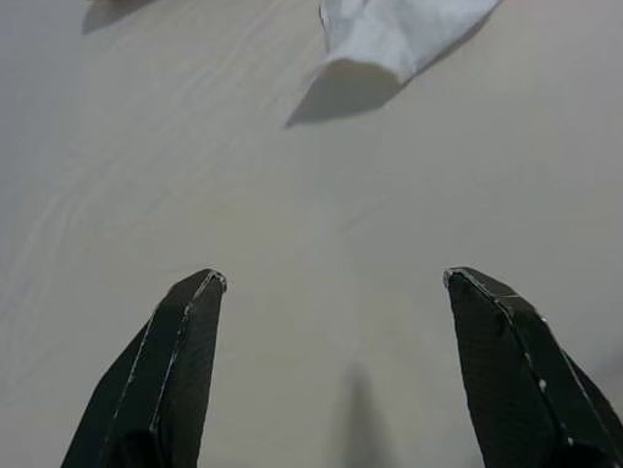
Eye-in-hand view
range to point 181,249 (cm): 21
range to point 505,103 (cm): 20
range to point 480,330 (cm): 9
range to point 499,287 (cm): 9
range to point 18,312 (cm): 22
